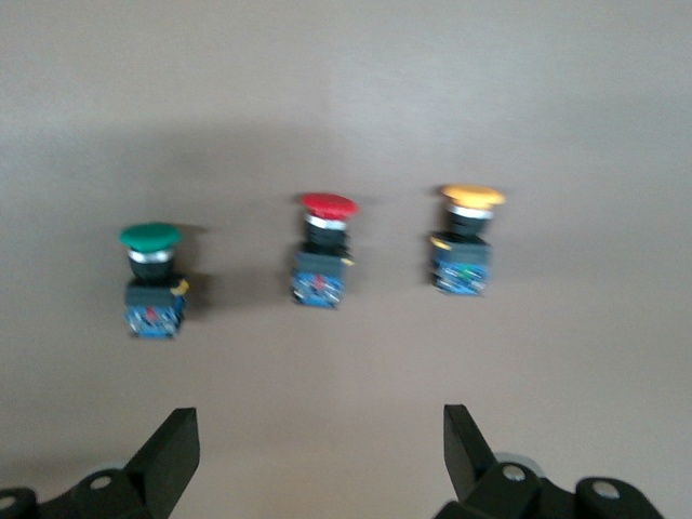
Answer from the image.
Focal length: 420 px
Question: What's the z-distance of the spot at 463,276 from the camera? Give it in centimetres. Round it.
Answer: 31 centimetres.

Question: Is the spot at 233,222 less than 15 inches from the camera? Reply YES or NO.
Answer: YES.

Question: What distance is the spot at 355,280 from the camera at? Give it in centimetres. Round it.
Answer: 33 centimetres.

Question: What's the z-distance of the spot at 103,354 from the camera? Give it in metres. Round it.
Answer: 0.33 metres.

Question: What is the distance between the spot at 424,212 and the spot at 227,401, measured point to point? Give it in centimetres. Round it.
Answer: 23 centimetres.

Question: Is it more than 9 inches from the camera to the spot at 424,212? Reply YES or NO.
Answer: YES.

